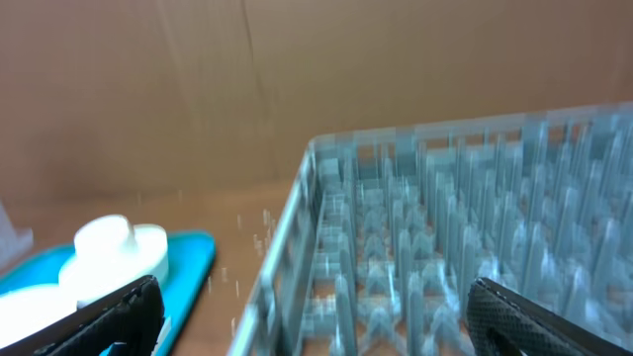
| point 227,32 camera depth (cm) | 54.3 |
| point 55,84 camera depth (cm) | 60.8 |
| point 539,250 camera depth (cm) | 26.9 |
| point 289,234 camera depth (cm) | 30.9 |
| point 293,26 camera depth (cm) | 53.3 |
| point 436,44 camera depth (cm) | 53.1 |
